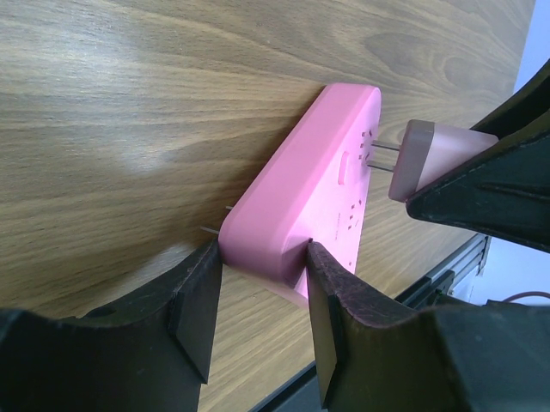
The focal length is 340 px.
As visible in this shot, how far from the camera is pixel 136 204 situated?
138mm

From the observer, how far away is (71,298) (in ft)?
0.42

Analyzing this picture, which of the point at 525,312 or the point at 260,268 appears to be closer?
the point at 525,312

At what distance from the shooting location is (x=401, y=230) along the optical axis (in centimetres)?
35.9

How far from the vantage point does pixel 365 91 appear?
0.18 m

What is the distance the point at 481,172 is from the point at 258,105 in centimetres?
11.1

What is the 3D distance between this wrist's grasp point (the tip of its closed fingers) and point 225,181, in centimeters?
4.2

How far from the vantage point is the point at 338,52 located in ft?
0.69

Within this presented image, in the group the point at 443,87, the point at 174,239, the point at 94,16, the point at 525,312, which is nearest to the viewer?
the point at 525,312

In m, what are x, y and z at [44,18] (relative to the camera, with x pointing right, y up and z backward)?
(-0.071, 0.059, -0.102)

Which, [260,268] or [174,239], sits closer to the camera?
[260,268]

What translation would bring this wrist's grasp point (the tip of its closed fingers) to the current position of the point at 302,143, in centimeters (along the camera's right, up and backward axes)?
(1.8, 4.8, -1.3)

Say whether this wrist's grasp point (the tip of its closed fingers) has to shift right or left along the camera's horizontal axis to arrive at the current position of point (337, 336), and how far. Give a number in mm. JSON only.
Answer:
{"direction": "right", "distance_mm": 20}

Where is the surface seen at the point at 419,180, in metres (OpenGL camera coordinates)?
(0.072, 0.015, -0.170)

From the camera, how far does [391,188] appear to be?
0.590 feet

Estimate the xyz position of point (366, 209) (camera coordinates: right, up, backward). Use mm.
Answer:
(77, 1, -289)

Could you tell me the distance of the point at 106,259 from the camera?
13.5 centimetres

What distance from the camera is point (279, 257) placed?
12.8cm

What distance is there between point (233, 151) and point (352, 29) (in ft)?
0.40

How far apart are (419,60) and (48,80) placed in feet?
0.95

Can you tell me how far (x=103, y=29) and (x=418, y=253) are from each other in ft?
1.32

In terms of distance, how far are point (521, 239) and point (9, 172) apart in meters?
0.20

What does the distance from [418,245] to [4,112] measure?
0.41 meters

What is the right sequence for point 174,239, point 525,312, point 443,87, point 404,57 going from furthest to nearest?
point 443,87 > point 404,57 > point 174,239 > point 525,312

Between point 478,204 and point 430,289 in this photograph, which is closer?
point 478,204

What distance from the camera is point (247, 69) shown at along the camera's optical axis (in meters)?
0.16

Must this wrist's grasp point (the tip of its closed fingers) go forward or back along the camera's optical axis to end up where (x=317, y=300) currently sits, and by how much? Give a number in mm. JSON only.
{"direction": "back", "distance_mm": 38}
